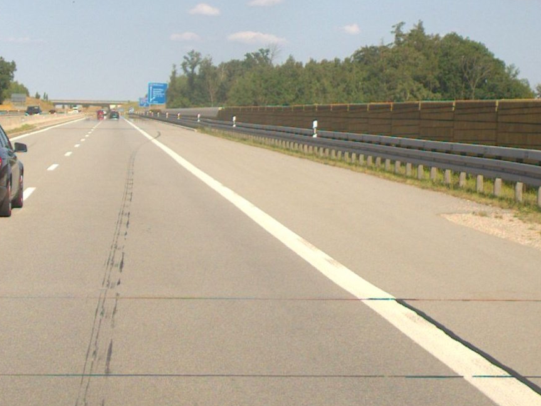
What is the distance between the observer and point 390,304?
54.4ft

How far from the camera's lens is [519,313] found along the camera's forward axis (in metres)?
16.1

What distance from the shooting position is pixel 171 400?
11089mm

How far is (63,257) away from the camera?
69.5 ft

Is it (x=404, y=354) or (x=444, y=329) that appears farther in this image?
(x=444, y=329)

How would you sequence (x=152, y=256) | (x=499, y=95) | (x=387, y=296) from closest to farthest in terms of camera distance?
(x=387, y=296)
(x=152, y=256)
(x=499, y=95)

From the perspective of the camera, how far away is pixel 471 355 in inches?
525

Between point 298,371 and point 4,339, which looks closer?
point 298,371

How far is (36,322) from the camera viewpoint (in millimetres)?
14890

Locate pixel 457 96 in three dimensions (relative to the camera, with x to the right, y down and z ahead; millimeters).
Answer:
(4920, -2803, 56991)

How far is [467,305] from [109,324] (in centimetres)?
322

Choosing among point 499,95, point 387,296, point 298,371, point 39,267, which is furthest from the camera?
point 499,95

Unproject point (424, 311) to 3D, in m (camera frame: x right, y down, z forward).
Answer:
(1.15, 0.80, 16.13)

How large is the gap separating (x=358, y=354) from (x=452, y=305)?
11.4ft

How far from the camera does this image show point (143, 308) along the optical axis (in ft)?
52.2

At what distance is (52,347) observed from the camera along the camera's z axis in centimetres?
1339

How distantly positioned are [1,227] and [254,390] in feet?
49.0

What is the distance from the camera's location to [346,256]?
21.7 metres

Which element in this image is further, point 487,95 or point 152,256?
point 487,95

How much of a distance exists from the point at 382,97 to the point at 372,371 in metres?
61.6

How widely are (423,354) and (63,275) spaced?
6.48 meters

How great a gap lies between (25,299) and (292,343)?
3461mm

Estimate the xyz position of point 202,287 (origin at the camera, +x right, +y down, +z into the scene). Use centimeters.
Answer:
(-56, 70, 1782)
